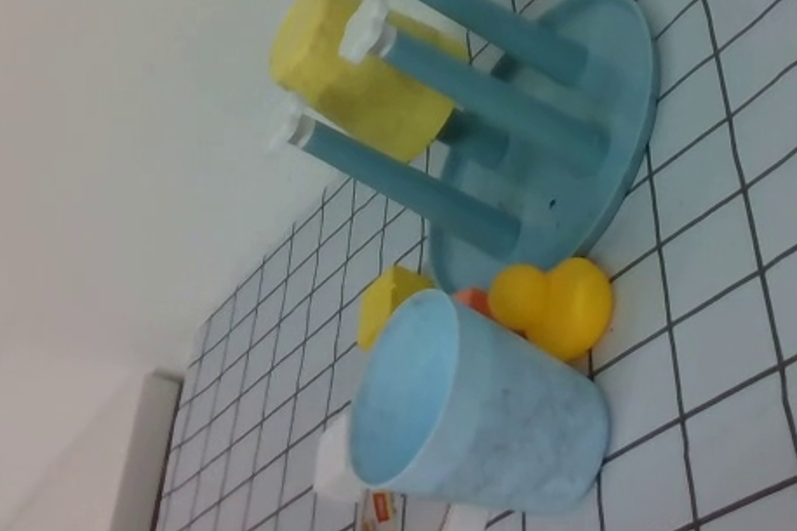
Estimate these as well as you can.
Ignore everything else; how wide is the cup in inches? Just the number.

2.4

What's the span of the cup along its longest direction in inches? Just the number.

3.7

Which one is farther, camera-wise: the small yellow toy or the cup?

small yellow toy

The small yellow toy seen at (554,302) to the cup seen at (477,415), how far in inches? Just the number.

3.0

